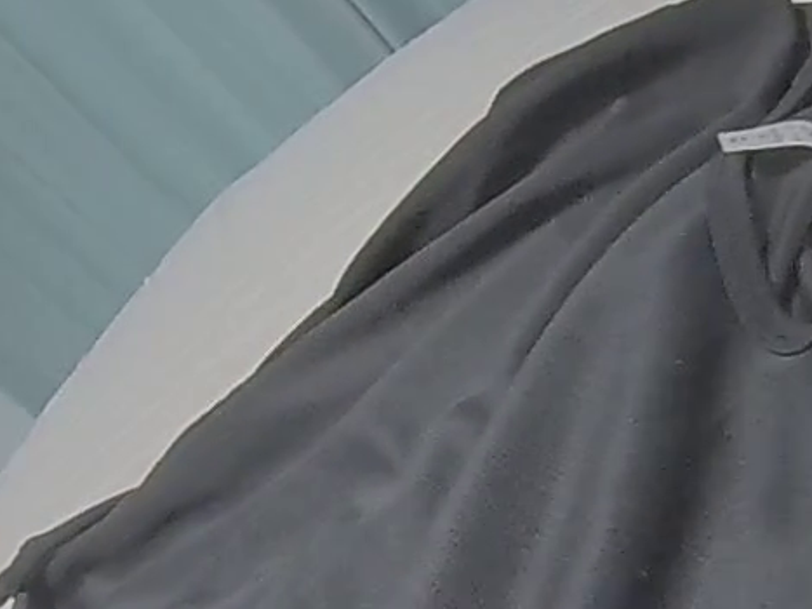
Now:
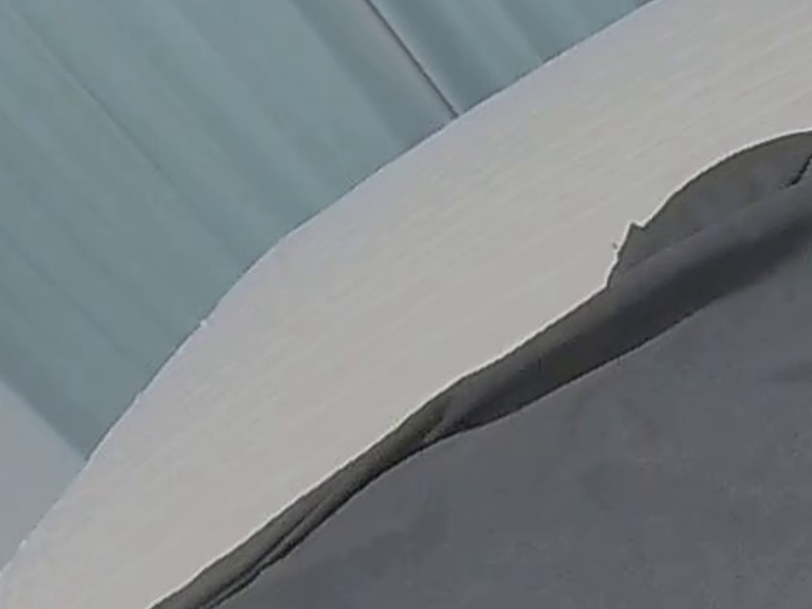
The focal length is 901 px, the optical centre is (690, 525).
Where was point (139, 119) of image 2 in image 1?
[78, 78]
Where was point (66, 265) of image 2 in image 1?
[16, 233]
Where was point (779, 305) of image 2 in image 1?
[650, 183]
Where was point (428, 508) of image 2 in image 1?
[305, 429]
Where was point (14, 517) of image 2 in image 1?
out of view
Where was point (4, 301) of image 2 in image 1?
out of view
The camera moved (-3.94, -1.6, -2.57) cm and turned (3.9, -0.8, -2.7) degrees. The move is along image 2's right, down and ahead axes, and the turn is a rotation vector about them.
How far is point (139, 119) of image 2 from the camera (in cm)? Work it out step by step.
Same point in image 1: (78, 78)
Lens distortion: too large to triangulate
Estimated depth ≈ 169.7 cm
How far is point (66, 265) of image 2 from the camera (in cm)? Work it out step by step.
Same point in image 1: (16, 233)
Lens distortion: too large to triangulate
Estimated depth ≈ 196.1 cm
